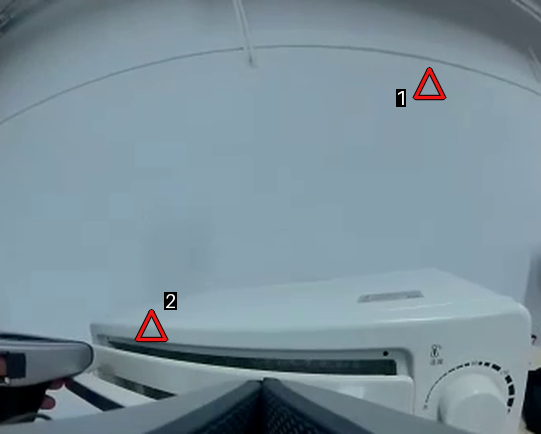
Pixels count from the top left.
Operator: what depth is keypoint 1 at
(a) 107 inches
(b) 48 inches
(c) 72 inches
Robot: (b) 48 inches
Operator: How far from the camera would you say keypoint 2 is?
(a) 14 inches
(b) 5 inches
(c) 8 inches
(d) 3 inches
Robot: (c) 8 inches
